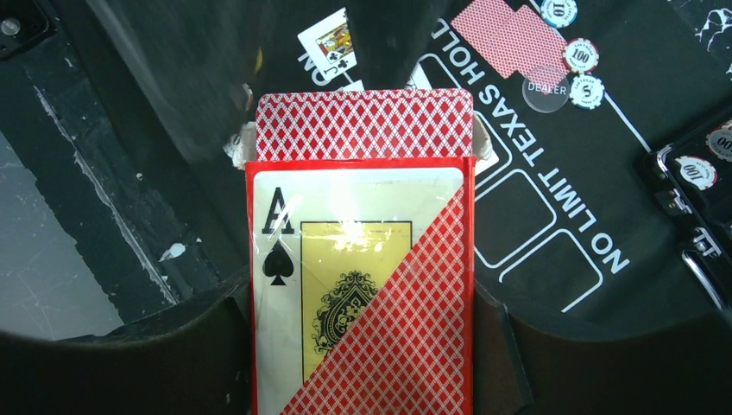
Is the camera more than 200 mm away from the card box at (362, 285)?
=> No.
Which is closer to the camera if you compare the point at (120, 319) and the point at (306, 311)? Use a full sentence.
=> The nearer to the camera, of the point at (120, 319) and the point at (306, 311), is the point at (306, 311).
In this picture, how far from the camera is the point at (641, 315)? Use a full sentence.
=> The camera's distance to the point at (641, 315) comes out to 388 mm.
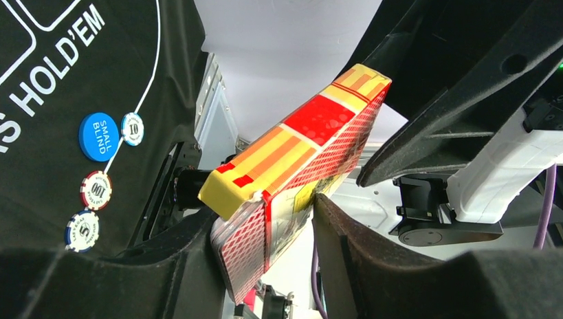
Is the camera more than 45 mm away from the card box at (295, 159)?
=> Yes.
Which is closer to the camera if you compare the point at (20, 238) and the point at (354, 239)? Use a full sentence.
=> The nearer to the camera, of the point at (20, 238) and the point at (354, 239), is the point at (354, 239).
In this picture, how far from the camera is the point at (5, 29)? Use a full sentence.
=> The camera's distance to the point at (5, 29) comes out to 214 mm.
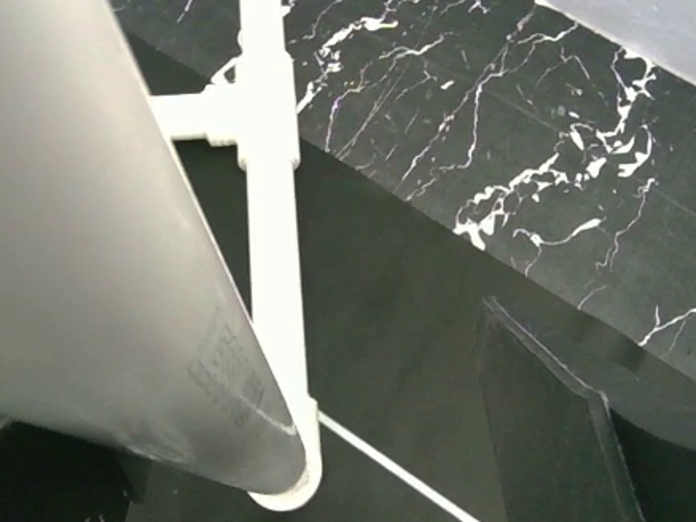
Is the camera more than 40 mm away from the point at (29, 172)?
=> Yes.
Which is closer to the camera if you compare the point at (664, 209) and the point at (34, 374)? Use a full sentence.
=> The nearer to the camera, of the point at (664, 209) and the point at (34, 374), is the point at (34, 374).
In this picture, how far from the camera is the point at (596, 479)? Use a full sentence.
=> The camera's distance to the point at (596, 479) comes out to 79 mm.
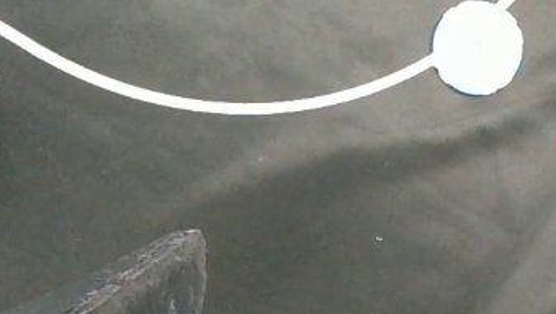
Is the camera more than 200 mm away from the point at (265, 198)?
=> Yes.
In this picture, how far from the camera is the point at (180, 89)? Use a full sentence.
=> The camera's distance to the point at (180, 89) comes out to 296 mm.
